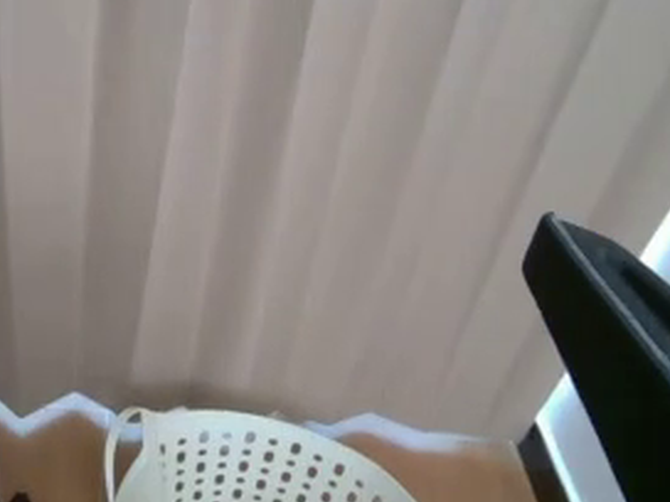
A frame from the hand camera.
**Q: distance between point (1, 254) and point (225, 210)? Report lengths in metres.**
~0.4 m.

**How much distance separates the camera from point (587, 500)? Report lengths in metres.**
~1.5 m.

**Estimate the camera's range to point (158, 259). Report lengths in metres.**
~1.3 m.

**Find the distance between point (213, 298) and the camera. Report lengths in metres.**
~1.4 m.

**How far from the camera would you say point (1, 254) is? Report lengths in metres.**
~1.2 m.

